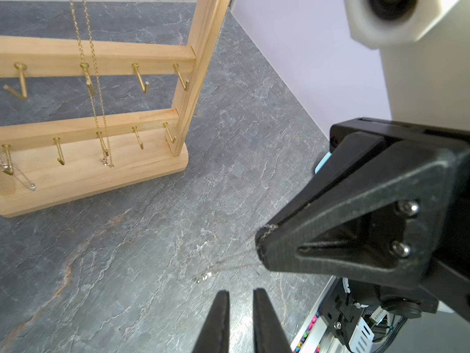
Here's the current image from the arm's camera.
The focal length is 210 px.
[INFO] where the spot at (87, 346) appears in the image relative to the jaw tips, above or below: Below
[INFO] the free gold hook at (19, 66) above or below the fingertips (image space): Above
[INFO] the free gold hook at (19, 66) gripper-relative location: Left by 0.160 m, up by 0.091 m, forward by 0.111 m
